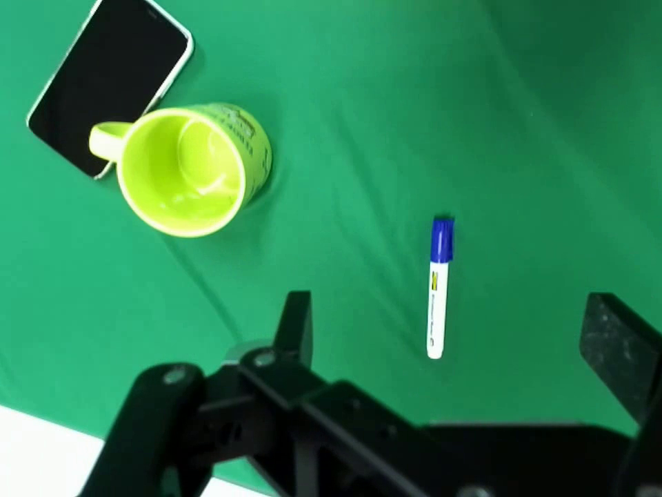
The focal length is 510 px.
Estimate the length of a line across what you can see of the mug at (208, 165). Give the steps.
Physical span ≈ 11.3 cm
Opposite edges: (120, 188), (270, 150)
Span in pixels = √((270 - 120)² + (188 - 150)²) = 155 px
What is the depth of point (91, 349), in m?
0.494
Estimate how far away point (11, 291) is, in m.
0.475
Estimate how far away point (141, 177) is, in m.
0.362
